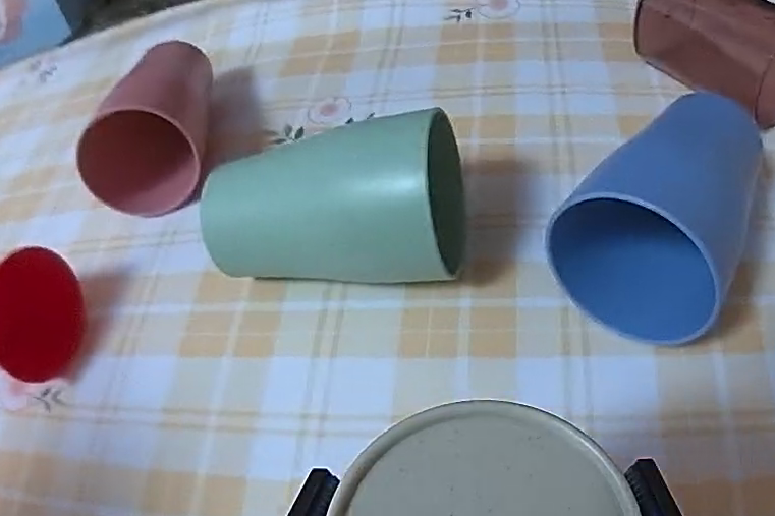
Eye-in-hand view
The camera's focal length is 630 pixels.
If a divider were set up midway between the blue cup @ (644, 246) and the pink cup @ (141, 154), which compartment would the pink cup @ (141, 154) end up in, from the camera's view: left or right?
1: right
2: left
2
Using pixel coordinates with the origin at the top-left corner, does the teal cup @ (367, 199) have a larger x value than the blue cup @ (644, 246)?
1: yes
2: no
2
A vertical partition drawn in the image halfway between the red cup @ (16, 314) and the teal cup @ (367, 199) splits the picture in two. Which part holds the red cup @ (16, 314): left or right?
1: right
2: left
2
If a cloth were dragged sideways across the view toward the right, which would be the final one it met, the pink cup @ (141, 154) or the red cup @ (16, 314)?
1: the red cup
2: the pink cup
2
